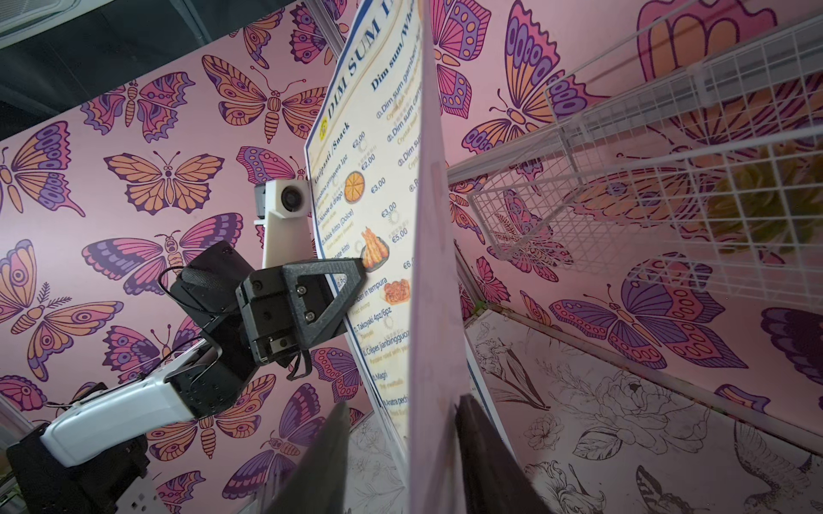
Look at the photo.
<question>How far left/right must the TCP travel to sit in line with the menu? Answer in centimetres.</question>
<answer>2.0 centimeters to the left</answer>
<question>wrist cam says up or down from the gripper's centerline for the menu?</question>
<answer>Up</answer>
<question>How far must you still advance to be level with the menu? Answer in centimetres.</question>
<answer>13.3 centimeters</answer>
